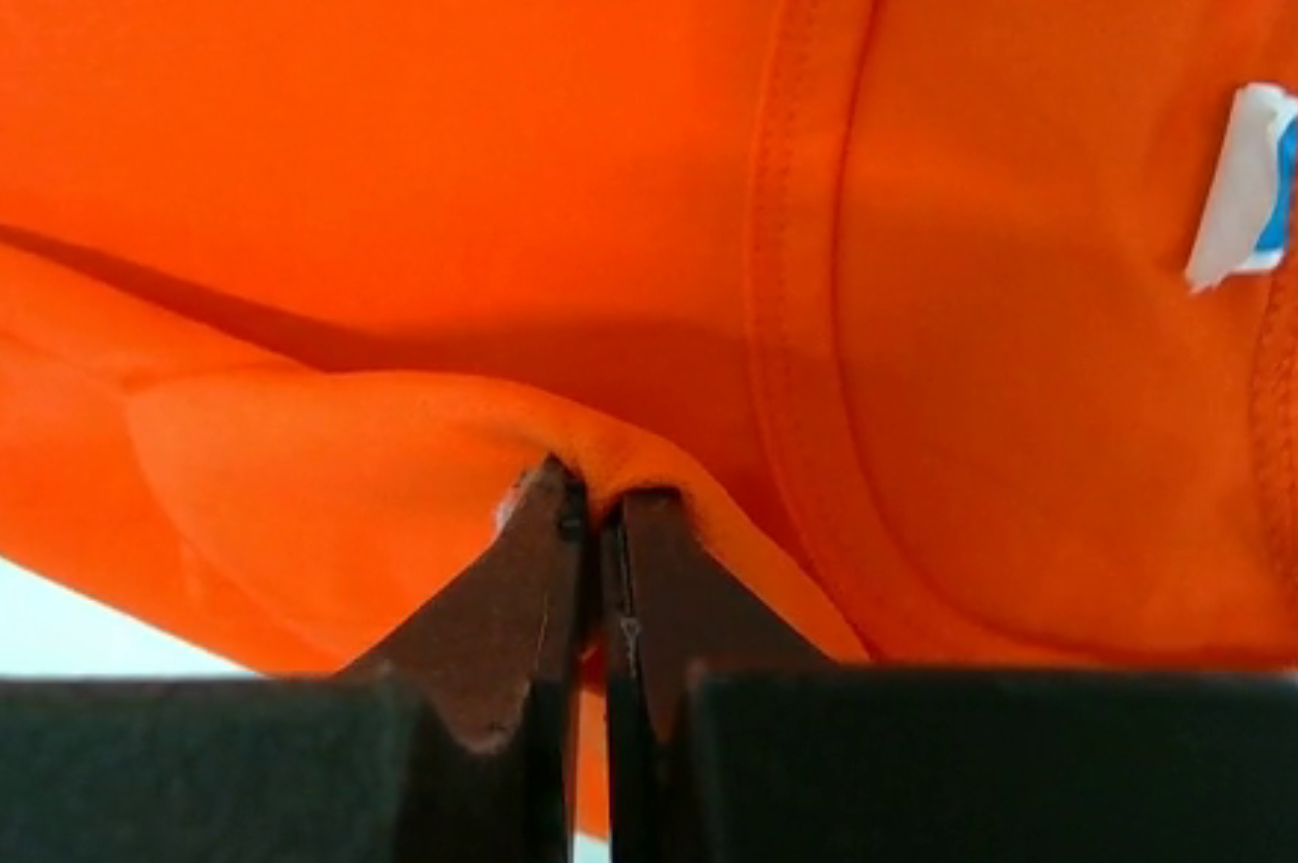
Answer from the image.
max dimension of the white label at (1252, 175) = 2.6 cm
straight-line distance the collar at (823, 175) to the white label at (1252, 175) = 6.1 cm
